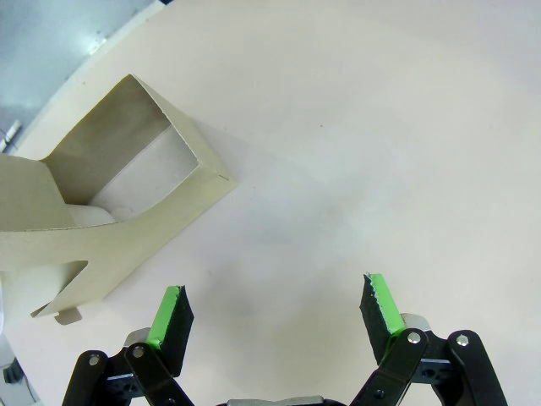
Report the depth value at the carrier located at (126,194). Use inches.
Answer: 10.3 in.
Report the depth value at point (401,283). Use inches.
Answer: 8.8 in.
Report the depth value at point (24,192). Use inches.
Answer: 5.1 in.
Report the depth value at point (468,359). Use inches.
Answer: 2.9 in.
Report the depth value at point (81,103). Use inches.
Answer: 11.1 in.
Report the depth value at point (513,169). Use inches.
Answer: 8.4 in.
